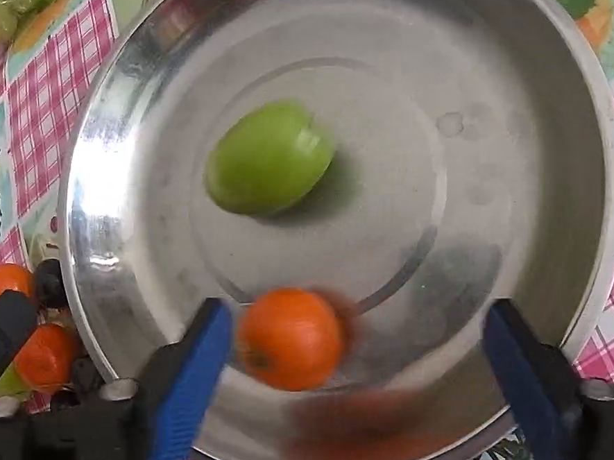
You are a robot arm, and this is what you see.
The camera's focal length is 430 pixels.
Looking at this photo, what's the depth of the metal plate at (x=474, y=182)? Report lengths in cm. 15.9 cm
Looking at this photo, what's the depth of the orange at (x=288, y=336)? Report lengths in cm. 14.0 cm
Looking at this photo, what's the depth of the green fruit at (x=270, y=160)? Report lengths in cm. 14.3 cm
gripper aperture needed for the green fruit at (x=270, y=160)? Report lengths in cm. 4.7 cm
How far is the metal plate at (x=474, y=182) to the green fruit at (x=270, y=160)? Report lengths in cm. 7.6 cm
